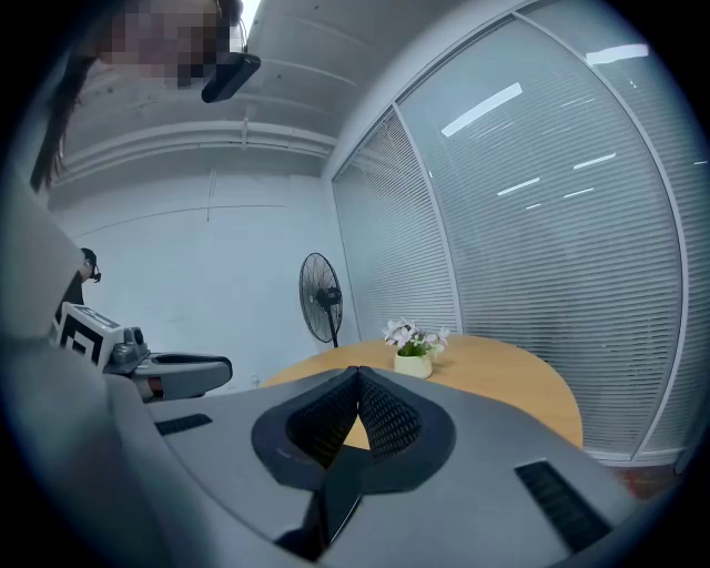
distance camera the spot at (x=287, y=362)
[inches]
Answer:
approximately 61.7 inches
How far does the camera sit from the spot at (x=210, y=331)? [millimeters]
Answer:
approximately 1240 millimeters
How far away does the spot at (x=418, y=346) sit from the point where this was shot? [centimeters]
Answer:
approximately 46.2 centimeters
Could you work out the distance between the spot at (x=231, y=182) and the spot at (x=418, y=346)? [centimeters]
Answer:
approximately 232.1 centimeters
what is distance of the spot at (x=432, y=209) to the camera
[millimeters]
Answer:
approximately 892 millimeters
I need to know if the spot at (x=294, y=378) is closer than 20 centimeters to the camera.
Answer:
no
